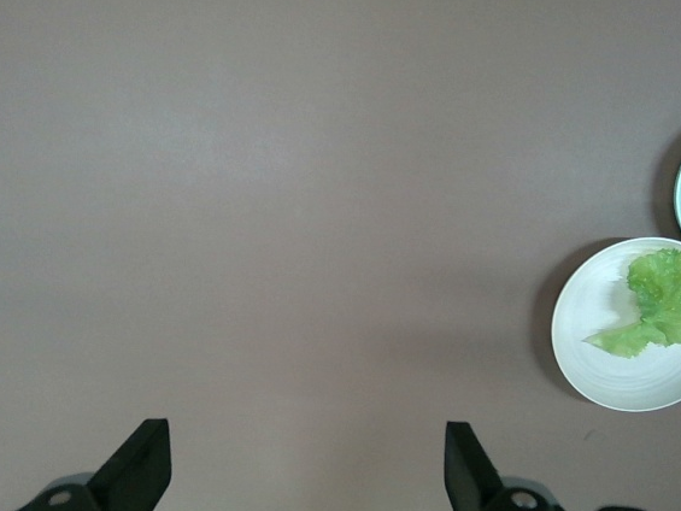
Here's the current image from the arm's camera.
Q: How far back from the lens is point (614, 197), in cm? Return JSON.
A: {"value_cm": 59.1}
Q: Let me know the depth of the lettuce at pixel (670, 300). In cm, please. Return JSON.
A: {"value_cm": 58.3}
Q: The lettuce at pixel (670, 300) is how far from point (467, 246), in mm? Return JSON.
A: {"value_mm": 261}
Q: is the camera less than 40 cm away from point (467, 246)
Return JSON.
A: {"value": false}
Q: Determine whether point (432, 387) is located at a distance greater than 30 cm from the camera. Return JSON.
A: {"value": true}
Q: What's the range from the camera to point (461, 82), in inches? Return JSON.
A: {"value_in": 22.9}
